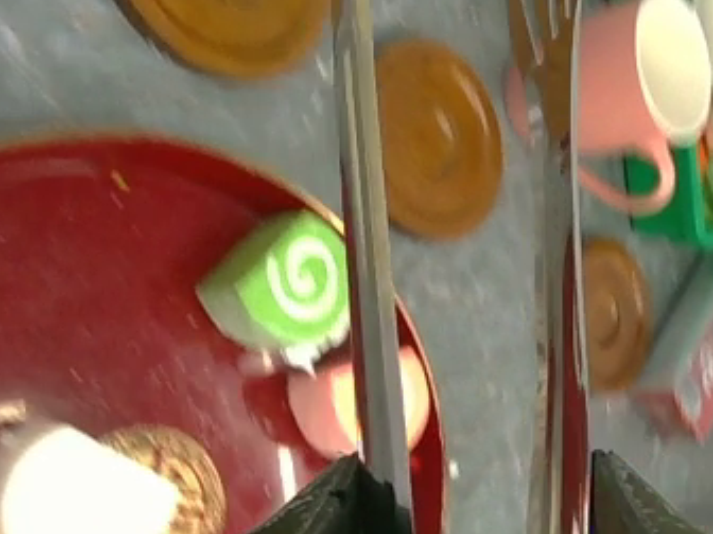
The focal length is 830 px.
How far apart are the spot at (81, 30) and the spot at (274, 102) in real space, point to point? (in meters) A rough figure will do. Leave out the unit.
0.09
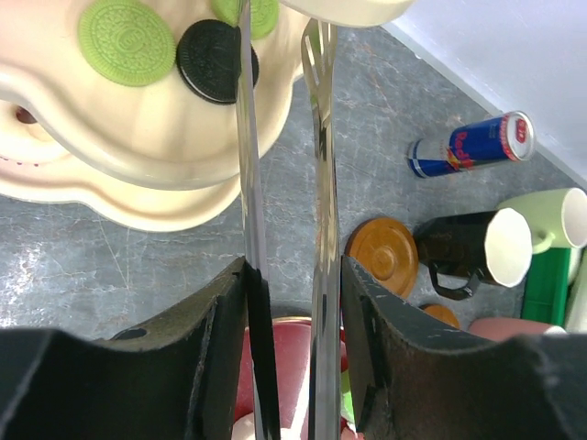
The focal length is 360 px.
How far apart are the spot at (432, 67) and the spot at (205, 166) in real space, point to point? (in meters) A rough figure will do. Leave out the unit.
0.43
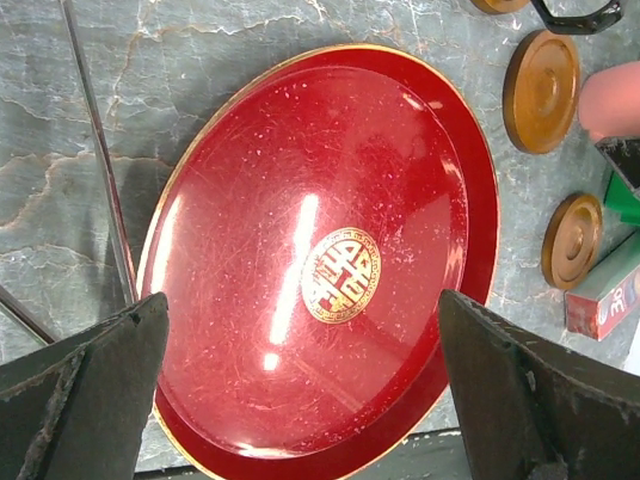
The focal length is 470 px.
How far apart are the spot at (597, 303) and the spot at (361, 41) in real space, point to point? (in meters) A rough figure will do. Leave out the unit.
0.42
